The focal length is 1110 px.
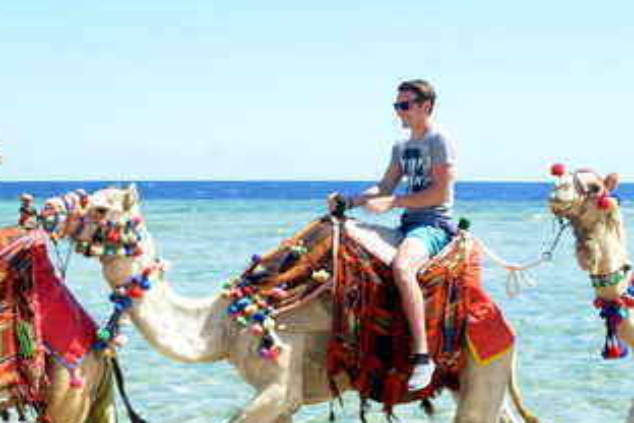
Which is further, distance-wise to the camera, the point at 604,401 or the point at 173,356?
the point at 604,401

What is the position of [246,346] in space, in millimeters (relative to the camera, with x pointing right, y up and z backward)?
(-407, -784, -6396)

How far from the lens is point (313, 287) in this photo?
6500 mm

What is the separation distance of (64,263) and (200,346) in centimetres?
93

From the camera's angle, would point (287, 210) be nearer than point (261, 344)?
No

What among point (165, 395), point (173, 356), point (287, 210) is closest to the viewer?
point (173, 356)

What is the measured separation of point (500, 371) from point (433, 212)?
3.46 feet

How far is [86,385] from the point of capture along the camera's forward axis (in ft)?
20.2

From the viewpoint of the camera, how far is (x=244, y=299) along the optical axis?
634 cm

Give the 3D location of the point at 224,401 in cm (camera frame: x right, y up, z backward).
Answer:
(-92, -190, -1100)

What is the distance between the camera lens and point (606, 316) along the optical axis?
22.2 feet

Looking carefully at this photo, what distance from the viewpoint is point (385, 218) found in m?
30.3

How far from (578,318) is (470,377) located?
9.91 m

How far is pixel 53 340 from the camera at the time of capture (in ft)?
19.8

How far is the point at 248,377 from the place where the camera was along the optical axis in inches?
254

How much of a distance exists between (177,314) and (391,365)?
50.2 inches

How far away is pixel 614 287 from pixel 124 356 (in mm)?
7964

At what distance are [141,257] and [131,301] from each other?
0.84 ft

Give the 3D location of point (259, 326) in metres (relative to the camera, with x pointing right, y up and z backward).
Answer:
(-0.33, -0.65, -6.28)

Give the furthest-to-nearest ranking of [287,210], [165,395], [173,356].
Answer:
[287,210] → [165,395] → [173,356]

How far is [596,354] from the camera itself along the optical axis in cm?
1379

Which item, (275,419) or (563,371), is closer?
(275,419)

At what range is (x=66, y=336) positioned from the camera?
6.09m
